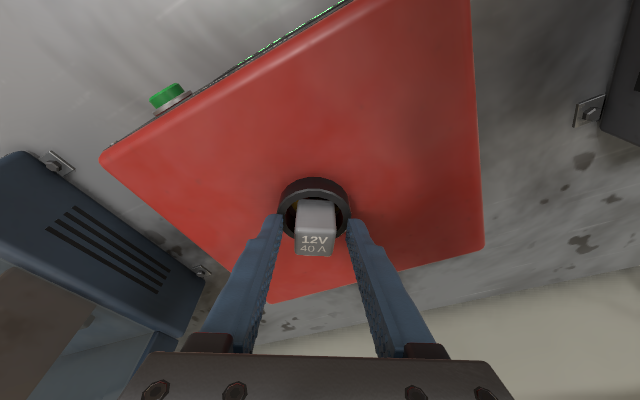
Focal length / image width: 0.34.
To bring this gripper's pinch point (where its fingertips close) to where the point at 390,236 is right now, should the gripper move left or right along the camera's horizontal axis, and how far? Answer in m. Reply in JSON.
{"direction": "right", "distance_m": 0.064}

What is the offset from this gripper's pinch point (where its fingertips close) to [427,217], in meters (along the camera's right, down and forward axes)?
(0.090, -0.005, 0.023)

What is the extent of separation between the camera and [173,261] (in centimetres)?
38.7

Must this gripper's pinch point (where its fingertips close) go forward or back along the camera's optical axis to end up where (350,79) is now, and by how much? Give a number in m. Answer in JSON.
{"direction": "back", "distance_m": 0.040}

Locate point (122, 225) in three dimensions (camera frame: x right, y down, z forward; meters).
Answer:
(-0.279, 0.036, 0.335)

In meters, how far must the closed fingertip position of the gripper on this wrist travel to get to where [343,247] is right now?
0.058

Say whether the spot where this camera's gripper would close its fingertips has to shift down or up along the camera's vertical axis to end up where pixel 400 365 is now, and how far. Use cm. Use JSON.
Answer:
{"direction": "down", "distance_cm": 1.9}

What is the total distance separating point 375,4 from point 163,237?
0.399 meters

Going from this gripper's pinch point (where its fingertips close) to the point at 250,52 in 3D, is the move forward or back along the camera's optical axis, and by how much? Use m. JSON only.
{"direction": "forward", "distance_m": 0.046}

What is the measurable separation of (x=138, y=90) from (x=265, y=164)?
0.180 metres

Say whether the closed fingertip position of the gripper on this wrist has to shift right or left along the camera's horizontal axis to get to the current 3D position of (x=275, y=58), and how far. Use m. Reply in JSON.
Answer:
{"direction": "left", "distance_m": 0.019}

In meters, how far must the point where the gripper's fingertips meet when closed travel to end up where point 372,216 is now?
0.051

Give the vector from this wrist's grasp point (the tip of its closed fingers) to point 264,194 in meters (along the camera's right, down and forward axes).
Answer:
(-0.038, -0.023, 0.008)

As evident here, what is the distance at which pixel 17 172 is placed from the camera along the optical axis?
0.841ft

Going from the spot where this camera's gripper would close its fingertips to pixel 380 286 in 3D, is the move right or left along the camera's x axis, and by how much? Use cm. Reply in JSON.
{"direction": "right", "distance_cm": 2.9}

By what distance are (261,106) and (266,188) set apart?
0.191ft

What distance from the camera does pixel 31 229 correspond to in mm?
251

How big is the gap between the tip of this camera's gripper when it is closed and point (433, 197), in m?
0.092

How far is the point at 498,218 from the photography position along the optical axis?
0.342m

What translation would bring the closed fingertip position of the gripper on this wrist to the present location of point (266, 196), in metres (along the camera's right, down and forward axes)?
(-0.036, -0.022, 0.010)
